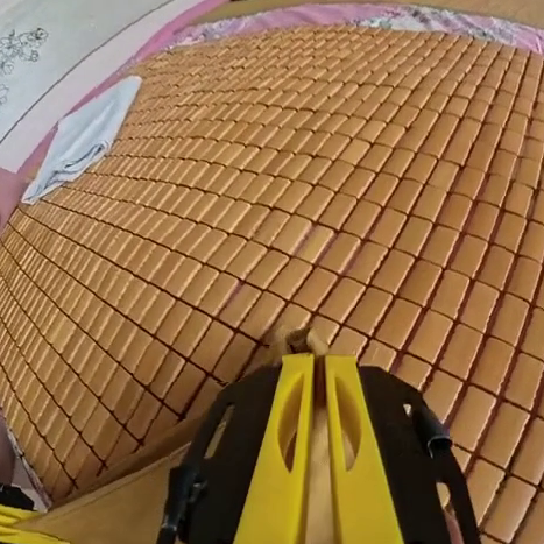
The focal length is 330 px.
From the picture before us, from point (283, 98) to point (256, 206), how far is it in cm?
22.4

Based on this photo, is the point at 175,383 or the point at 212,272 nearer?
the point at 175,383

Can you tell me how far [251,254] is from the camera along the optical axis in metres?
0.32

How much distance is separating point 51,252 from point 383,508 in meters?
0.58

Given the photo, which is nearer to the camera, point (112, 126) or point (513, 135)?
point (513, 135)

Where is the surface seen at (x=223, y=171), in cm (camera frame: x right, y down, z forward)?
(-6.2, -12.6, 41.0)

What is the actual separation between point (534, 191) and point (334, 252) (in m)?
0.21

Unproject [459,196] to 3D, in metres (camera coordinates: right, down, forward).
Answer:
(0.174, -0.081, 0.281)

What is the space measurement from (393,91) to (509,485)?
0.47 m

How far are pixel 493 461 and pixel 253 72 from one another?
2.156 feet

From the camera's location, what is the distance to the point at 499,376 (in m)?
0.18

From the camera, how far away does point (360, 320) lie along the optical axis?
0.24 m

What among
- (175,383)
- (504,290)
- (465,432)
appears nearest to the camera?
(465,432)

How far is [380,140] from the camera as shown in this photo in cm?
35.6

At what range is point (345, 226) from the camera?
303 millimetres

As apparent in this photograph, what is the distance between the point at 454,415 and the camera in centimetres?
18.0

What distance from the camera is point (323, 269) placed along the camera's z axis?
11.15 inches

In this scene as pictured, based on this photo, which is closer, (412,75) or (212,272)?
(212,272)

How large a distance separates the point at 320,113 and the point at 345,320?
0.30 m

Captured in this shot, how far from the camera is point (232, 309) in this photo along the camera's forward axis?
0.944 feet

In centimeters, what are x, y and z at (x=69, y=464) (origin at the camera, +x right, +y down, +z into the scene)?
(-21.7, 17.8, 26.3)

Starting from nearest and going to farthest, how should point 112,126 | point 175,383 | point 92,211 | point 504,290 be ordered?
point 504,290 → point 175,383 → point 92,211 → point 112,126

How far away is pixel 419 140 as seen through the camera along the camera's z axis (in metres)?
0.34
